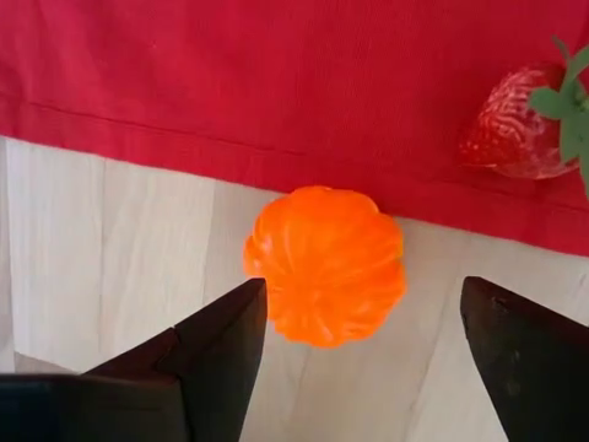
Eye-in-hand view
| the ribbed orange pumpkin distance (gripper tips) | 1.1 cm |
